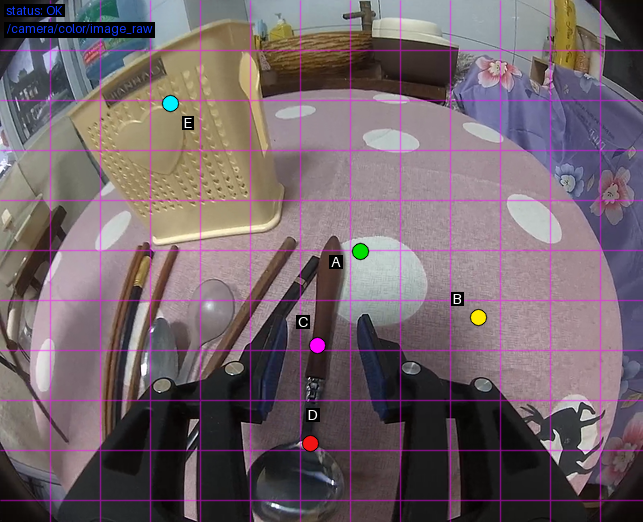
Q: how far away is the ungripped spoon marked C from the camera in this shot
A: 5.1 in
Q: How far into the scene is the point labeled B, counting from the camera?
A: 5.1 in
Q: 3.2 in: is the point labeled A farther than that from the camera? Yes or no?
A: yes
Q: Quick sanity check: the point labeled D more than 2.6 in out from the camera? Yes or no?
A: yes
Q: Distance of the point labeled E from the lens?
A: 4.0 in
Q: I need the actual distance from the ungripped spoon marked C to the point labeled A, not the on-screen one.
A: 2.9 in
